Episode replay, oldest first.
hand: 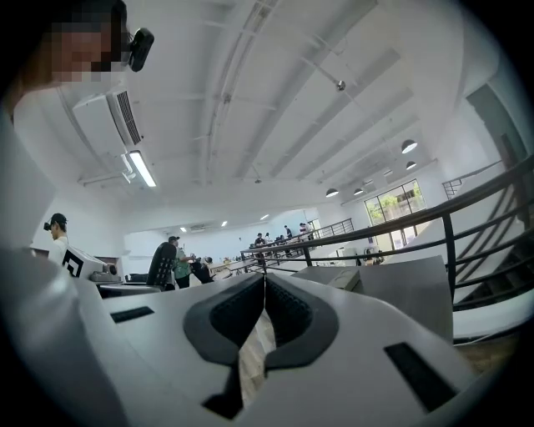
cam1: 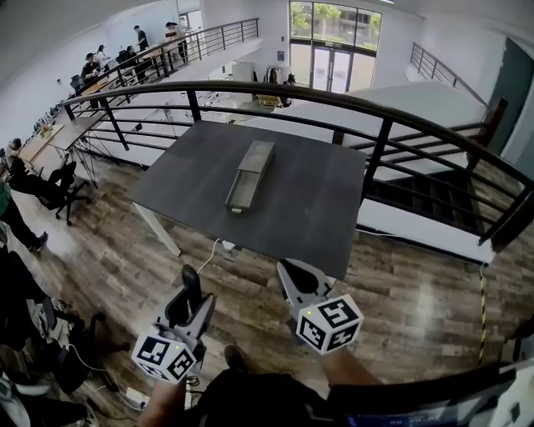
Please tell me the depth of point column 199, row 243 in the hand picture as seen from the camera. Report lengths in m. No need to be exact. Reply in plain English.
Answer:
Roughly 5.8 meters from the viewpoint.
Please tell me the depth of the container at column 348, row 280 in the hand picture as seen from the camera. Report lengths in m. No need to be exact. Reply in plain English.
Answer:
Somewhere near 0.6 meters.
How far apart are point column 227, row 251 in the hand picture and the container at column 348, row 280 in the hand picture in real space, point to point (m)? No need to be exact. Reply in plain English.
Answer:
roughly 6.0 meters
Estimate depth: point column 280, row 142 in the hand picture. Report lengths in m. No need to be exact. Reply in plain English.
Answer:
Somewhere near 3.7 meters.
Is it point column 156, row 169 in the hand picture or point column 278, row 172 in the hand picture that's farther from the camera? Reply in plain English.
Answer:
Point column 278, row 172 in the hand picture, it's more distant.
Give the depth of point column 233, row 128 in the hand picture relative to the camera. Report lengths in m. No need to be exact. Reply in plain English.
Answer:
2.7 meters, roughly.
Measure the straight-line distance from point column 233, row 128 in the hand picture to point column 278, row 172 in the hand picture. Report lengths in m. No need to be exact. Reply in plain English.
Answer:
I get 2.8 meters.
